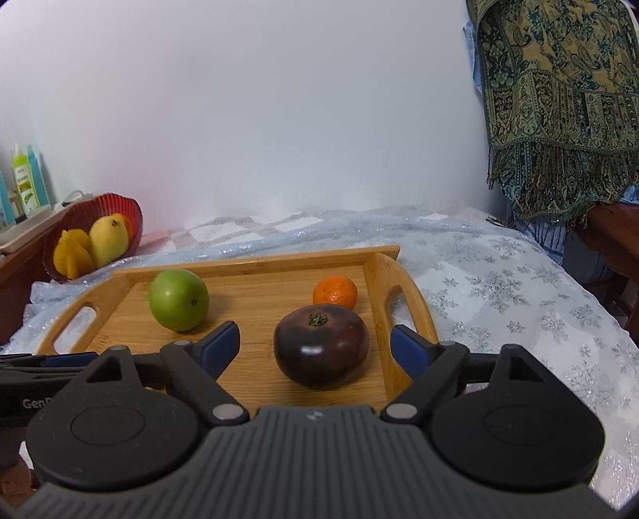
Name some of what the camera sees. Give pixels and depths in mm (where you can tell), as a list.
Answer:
- starfruit (74, 254): 347 mm
- patterned shawl (559, 100)
- mango (109, 240): 386 mm
- wooden tray (256, 288): 316 mm
- green apple (179, 300): 235 mm
- red bowl (136, 212): 477 mm

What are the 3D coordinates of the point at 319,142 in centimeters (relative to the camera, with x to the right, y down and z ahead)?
(0.5, -22.6, 56.7)

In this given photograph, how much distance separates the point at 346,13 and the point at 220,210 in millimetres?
501

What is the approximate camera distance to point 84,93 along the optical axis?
485 millimetres

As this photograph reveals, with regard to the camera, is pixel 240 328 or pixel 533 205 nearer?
pixel 240 328

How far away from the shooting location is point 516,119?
0.41 m

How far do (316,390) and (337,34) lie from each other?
1.926ft

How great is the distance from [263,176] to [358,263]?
0.36 m

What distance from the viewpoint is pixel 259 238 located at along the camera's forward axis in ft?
1.48

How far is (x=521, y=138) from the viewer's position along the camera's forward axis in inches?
15.97

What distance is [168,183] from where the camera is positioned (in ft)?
1.99

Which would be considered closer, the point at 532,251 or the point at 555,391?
the point at 555,391

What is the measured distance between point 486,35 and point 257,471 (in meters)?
0.69

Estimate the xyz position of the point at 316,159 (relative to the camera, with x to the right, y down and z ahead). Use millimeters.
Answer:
(0, -195, 583)

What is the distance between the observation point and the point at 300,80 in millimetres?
509

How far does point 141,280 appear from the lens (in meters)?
0.35

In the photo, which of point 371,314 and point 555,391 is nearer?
point 555,391

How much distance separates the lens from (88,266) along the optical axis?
0.37 metres
